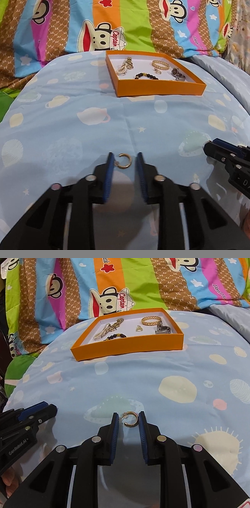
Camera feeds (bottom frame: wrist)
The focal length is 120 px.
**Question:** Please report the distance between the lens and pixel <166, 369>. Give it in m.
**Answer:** It's 0.164 m away.

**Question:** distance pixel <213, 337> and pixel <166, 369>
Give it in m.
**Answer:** Close to 0.174 m.

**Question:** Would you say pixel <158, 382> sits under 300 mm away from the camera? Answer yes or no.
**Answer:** yes

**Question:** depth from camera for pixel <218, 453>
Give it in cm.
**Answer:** The camera is 7.5 cm from pixel <218, 453>.

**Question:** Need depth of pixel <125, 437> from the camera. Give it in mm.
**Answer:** Pixel <125, 437> sits about 114 mm away.

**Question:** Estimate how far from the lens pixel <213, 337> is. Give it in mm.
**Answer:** The depth is 204 mm.

